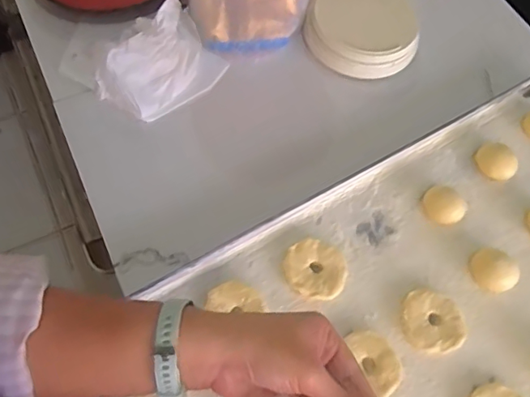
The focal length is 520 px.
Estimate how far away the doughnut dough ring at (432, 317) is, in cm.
48.5
